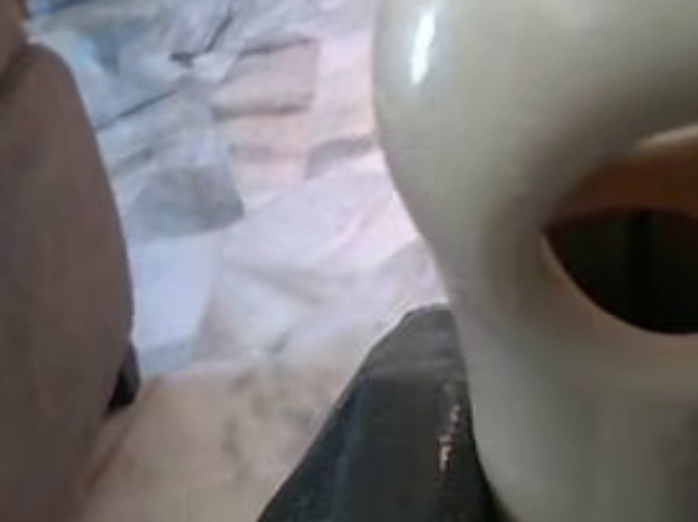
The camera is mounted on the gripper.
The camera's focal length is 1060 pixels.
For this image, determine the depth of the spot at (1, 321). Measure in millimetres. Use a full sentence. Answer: Relative to the camera, the spot at (1, 321) sits at a depth of 985 mm.
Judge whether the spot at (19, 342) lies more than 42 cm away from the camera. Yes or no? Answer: Yes
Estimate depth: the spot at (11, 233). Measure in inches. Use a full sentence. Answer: From where the picture was taken, the spot at (11, 233) is about 40.2 in away.
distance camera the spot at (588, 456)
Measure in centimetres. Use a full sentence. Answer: The estimated depth of the spot at (588, 456) from the camera is 6.1 cm.
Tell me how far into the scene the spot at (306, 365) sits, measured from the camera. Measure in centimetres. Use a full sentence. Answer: In this image, the depth of the spot at (306, 365) is roughly 136.5 cm.
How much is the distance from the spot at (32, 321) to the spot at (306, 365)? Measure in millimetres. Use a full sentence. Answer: The distance from the spot at (32, 321) to the spot at (306, 365) is 411 mm.
